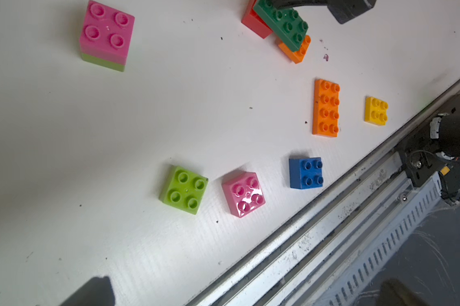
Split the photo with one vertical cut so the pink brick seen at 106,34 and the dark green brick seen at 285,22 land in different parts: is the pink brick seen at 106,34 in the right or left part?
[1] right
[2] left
[2]
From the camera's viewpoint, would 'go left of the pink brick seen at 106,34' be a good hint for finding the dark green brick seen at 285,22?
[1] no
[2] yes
[1]
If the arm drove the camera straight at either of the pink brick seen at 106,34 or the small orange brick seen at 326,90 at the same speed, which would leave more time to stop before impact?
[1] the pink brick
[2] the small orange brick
[2]
